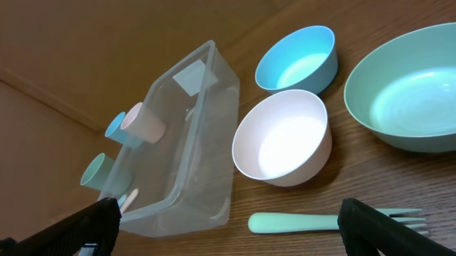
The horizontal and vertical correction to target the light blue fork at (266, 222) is 4 cm right and 12 cm down.
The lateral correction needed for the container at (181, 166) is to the left.
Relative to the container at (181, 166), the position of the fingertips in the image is lower.
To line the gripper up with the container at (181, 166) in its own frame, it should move 5 cm left and 7 cm down.
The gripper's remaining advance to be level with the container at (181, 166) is 13 cm.
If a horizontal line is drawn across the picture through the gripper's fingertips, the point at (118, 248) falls below it.
